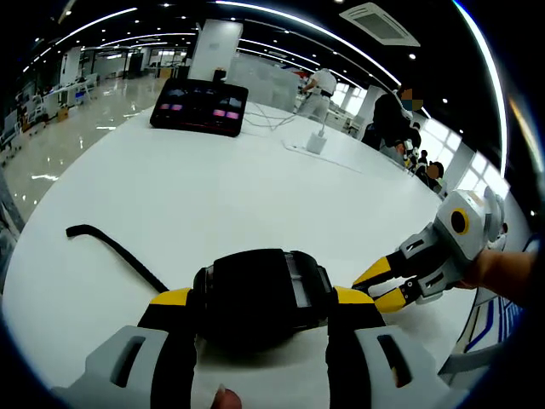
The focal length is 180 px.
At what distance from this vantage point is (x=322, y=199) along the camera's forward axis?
1.041 feet

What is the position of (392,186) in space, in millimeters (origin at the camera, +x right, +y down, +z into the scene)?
(489, -81, 579)

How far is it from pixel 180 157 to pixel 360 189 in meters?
0.418

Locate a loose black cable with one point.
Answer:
(126, 255)

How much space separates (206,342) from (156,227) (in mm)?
129

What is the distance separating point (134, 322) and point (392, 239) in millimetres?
421

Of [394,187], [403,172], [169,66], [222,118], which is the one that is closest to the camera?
[222,118]

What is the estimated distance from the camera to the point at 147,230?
0.533 feet

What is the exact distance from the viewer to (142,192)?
198 mm

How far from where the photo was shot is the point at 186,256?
0.525 feet

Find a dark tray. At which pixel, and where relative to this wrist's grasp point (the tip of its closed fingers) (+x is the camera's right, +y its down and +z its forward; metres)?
(200,106), offset (-0.168, -0.306, 0.256)

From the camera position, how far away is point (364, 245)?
25.8cm

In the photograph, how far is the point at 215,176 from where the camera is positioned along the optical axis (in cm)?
26.9

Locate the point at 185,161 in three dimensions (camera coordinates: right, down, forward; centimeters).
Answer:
(-14.0, -7.7, 27.7)

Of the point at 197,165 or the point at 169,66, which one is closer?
the point at 197,165

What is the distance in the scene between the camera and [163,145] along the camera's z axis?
29.7 centimetres

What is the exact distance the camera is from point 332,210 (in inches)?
11.93

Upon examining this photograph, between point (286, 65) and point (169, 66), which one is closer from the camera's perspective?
point (169, 66)

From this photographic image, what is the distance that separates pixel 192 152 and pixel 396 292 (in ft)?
1.238
